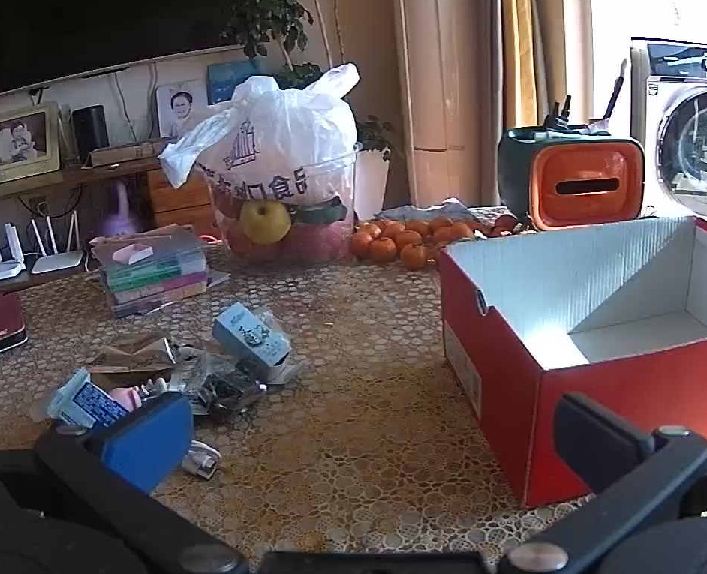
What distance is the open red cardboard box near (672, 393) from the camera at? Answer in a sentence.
The open red cardboard box near (672, 393) is at a depth of 30.0 centimeters.
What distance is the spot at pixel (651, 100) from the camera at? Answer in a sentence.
The spot at pixel (651, 100) is at a depth of 161.2 centimeters.
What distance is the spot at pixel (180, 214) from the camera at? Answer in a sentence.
The spot at pixel (180, 214) is at a depth of 180.1 centimeters.
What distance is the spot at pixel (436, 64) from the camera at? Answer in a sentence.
The spot at pixel (436, 64) is at a depth of 173.8 centimeters.
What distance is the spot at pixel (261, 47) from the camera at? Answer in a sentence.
The spot at pixel (261, 47) is at a depth of 188.6 centimeters.
